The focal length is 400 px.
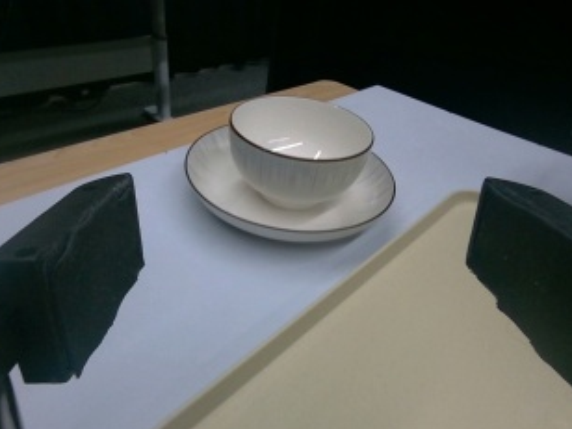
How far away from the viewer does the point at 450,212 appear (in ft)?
1.24

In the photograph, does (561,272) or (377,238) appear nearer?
(561,272)

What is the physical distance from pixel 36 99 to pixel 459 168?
2025mm

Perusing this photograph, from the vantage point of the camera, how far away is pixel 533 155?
511 millimetres

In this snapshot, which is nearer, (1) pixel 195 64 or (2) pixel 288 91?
(2) pixel 288 91

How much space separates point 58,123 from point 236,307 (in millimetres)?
1891

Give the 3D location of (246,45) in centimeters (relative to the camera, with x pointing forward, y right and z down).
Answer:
(250.7, -25.0, -105.4)

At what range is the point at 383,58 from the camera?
3.344 feet

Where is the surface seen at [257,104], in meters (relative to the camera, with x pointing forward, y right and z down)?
(0.352, -0.025, -0.096)

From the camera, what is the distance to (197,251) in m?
0.30

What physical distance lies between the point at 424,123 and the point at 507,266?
1.650 feet

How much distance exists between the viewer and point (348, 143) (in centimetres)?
35.2

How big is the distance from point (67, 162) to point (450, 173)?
405 mm

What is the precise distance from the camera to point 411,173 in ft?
1.42

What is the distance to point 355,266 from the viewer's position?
306 millimetres

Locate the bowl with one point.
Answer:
(301,149)

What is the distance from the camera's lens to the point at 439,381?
0.23 meters

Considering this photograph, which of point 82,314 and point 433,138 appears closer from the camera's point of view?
point 82,314
